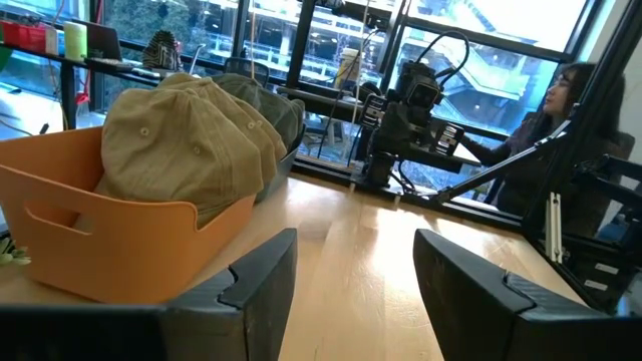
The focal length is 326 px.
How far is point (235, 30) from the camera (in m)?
3.29
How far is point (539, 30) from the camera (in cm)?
278.6
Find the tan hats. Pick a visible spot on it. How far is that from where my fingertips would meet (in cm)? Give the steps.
Where the fingertips would meet: at (354, 241), depth ≈ 11.0 cm
Tan hats: at (191, 141), depth ≈ 31.1 cm
Ahead = object depth − fingertip depth = 31.1 − 11.0 = 20.1 cm
Right of the fingertips ≈ -13.8 cm
Down from the fingertips ≈ -6.1 cm
Straight-line distance = √(ahead² + right² + down²) = √(20.1² + (-13.8)² + (-6.1)²) = 25.1 cm
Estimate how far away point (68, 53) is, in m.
2.04
